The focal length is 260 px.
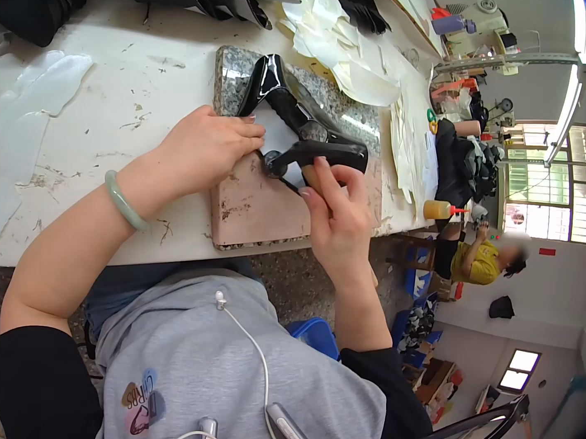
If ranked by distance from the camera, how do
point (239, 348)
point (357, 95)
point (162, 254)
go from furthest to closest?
point (357, 95) → point (162, 254) → point (239, 348)

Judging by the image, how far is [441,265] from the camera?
5.855 feet

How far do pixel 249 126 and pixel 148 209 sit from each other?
150 millimetres

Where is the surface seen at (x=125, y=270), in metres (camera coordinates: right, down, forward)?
(-0.254, 0.082, 0.327)

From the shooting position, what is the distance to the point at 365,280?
0.959ft

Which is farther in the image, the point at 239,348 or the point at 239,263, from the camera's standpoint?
the point at 239,263

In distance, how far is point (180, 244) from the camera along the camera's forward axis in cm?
29.0

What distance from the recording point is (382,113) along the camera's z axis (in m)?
0.601

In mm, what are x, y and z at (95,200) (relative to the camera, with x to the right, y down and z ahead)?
(-166, -16, 169)

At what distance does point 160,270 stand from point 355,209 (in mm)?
299

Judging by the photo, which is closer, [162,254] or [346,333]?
[162,254]

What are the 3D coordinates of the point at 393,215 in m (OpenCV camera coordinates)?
(0.271, -0.008, 0.649)

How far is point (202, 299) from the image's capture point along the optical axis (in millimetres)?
326

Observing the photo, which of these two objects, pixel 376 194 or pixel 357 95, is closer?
pixel 357 95

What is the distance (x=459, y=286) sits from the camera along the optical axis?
282.4 cm

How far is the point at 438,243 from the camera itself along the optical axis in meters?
1.789

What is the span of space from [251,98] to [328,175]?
0.455 feet

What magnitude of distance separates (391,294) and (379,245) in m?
0.655

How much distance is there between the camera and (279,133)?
0.333m

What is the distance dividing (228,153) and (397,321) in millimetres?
2821

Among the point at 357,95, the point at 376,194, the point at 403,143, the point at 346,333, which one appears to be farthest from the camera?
the point at 403,143

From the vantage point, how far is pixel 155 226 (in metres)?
0.270

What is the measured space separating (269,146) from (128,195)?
0.198m
